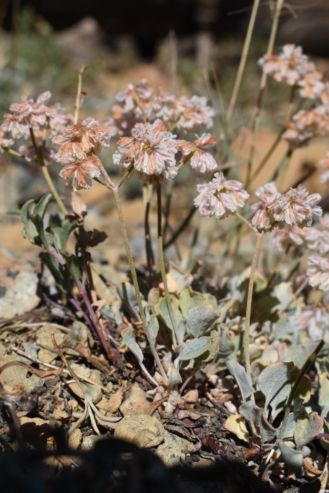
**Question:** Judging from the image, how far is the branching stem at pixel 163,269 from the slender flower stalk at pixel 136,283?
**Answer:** About 1.6 cm, straight-line.

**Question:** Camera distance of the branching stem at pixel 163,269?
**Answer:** It's about 25.9 cm away.

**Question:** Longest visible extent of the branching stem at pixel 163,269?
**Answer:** Looks like 6.6 cm.

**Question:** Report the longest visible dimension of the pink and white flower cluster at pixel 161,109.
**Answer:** Somewhere around 4.5 cm.

